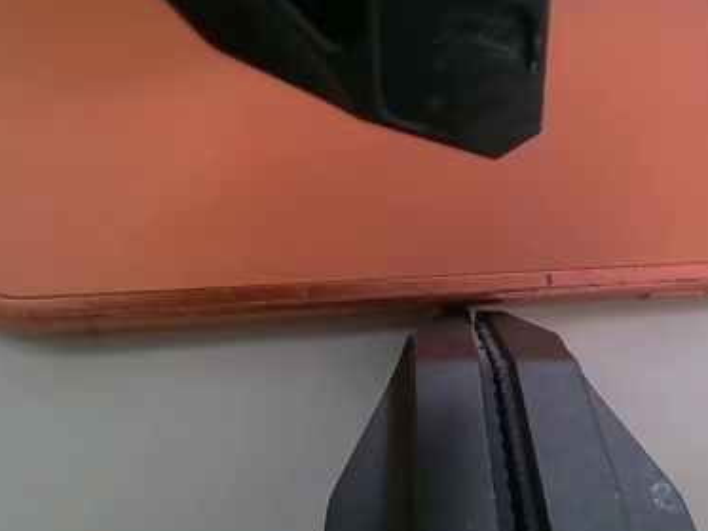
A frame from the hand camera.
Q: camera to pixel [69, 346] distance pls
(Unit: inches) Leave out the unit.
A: 3.6
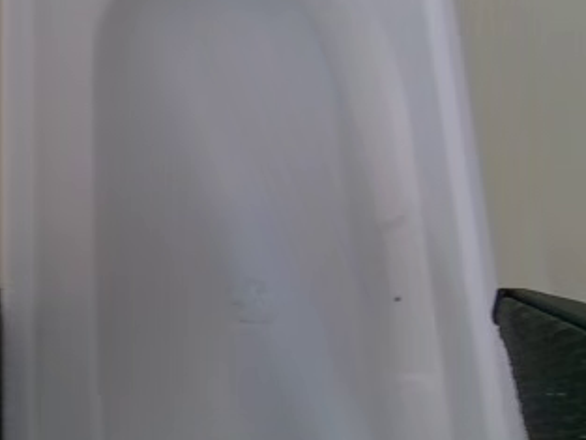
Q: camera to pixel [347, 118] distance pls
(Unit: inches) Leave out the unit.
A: 5.5
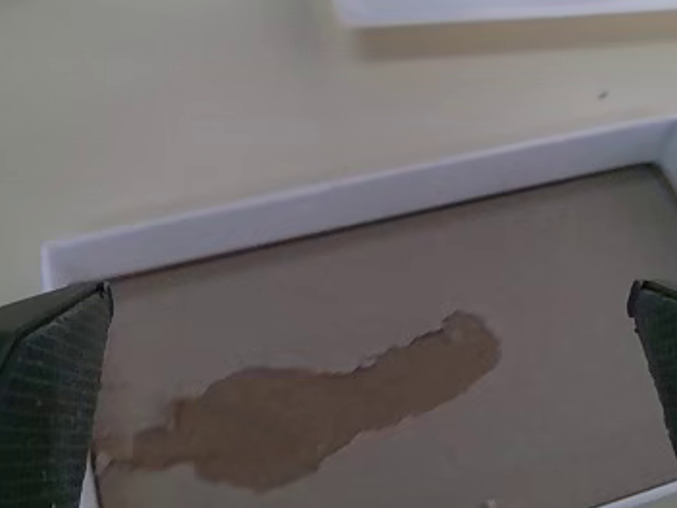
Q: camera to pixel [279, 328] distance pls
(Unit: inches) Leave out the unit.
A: 7.7
